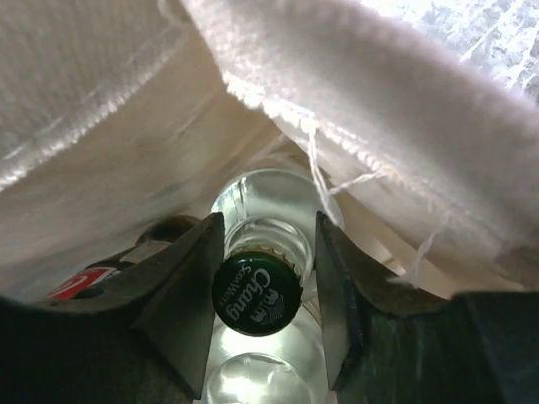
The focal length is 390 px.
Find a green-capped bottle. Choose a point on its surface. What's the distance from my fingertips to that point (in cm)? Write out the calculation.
Where the fingertips would meet: at (268, 222), depth ≈ 14.9 cm
Green-capped bottle: at (269, 205), depth ≈ 11.5 cm
Forward = object depth - fingertip depth = 11.5 - 14.9 = -3.4 cm
Right of the fingertips ≈ 0.2 cm
Down from the fingertips ≈ -0.9 cm
Distance = sqrt(forward^2 + right^2 + down^2) = sqrt((-3.4)^2 + 0.2^2 + (-0.9)^2) = 3.5 cm
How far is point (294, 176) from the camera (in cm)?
11.8
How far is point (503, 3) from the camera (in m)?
0.256
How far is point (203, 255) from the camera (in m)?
0.112
